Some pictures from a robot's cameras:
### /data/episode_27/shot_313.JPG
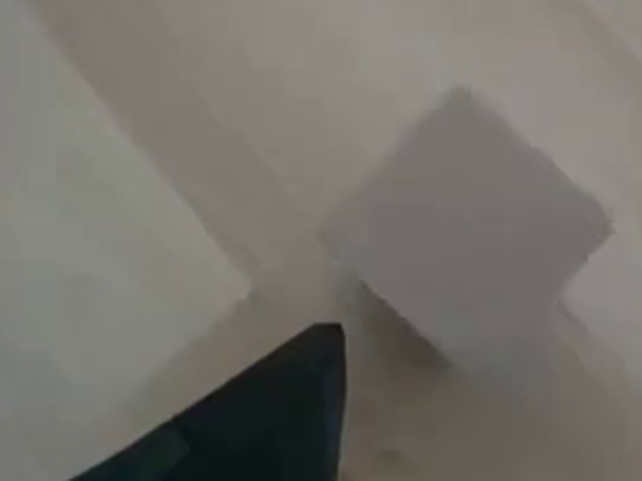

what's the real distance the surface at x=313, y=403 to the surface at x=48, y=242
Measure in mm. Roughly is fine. ~110 mm
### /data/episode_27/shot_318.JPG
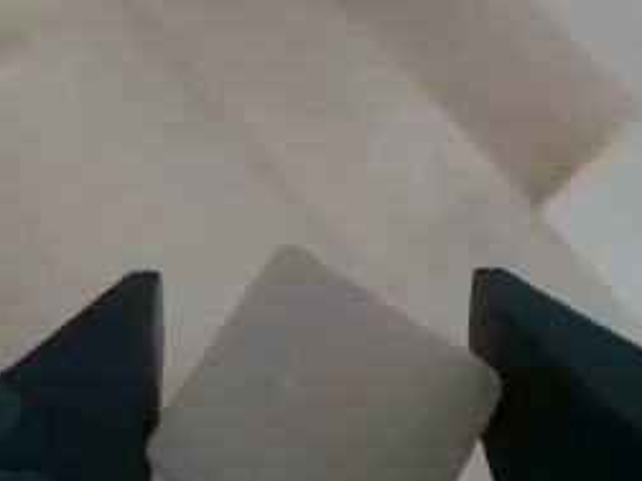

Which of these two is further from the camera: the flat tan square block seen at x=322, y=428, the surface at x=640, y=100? The surface at x=640, y=100
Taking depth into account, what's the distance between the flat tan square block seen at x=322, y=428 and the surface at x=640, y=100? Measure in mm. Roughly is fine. ~180 mm
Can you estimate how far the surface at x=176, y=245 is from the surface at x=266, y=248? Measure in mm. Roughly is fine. ~22 mm
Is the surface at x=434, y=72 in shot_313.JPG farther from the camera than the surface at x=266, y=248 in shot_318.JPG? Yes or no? No
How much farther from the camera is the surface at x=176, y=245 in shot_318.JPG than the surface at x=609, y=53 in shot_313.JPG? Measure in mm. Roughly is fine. 36 mm
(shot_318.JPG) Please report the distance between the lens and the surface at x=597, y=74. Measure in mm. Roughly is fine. ~237 mm
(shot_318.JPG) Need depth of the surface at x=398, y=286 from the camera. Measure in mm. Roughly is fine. ~206 mm
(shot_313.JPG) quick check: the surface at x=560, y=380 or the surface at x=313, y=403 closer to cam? The surface at x=313, y=403
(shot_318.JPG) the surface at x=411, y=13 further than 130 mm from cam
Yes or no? Yes
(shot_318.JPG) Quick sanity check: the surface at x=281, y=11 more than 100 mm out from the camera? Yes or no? Yes
